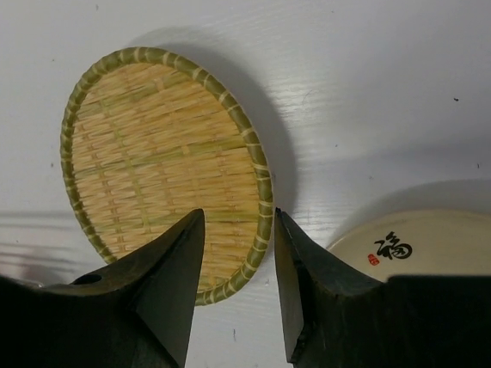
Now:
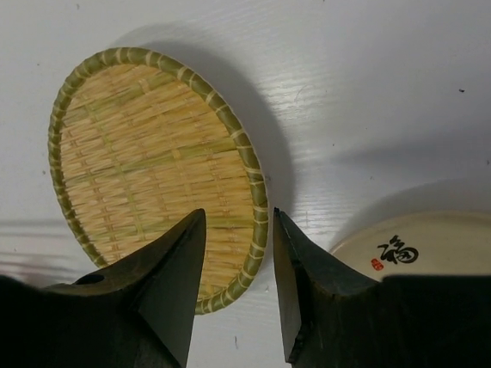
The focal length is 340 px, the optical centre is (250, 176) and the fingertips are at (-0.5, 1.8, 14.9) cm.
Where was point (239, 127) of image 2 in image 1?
[249, 126]
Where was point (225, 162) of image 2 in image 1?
[234, 159]
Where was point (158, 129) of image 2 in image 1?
[170, 126]
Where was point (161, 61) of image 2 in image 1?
[177, 61]
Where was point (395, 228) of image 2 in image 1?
[392, 225]
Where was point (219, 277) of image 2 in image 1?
[222, 269]
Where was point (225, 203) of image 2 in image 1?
[231, 198]
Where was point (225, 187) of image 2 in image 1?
[233, 183]
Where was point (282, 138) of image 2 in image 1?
[287, 139]
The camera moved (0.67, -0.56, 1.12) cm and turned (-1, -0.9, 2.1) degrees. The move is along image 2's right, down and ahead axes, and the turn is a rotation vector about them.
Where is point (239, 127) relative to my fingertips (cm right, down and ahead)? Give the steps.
Same point in image 1: (249, 126)
Lens distortion: small
Corrected for the turn = (249, 126) rotated by (1, 0.9, -2.1) degrees = (252, 120)
Shift in x = 252 - 239 = 13 px
Pixels from centre = 252 - 250 = 2 px
Depth = (focal length · move right - pixels from centre · move ahead) / shift = (340 · 0.67 - 2 · 1.12) / 13 = (227.8 - 2.24) / 13 = 225.56 / 13 = 17.4 cm
Right of the camera = (x - centre x) · depth / focal length = (239 - 250) · 17.4 / 340 = -0.6 cm
Down from the camera = (y - centre y) · depth / focal length = (127 - 176) · 17.4 / 340 = -2.5 cm
From the fingertips = (right, down, depth) - fingertips = (-0.6, -2.5, 17.4) - (-0.5, 1.8, 14.9) = (-0.1, -4.3, 2.5) cm
Between the fingers? no
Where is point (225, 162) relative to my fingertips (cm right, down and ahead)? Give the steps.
Same point in image 1: (234, 159)
Lens distortion: small, but the parallax is too slight for a reliable depth
Depth ≈ 18.8 cm
Right of the camera = (x - centre x) · depth / focal length = (225 - 250) · 18.8 / 340 = -1.4 cm
Down from the camera = (y - centre y) · depth / focal length = (162 - 176) · 18.8 / 340 = -0.8 cm
From the fingertips = (right, down, depth) - fingertips = (-1.4, -0.8, 18.8) - (-0.5, 1.8, 14.9) = (-0.9, -2.6, 3.9) cm
Between the fingers? no
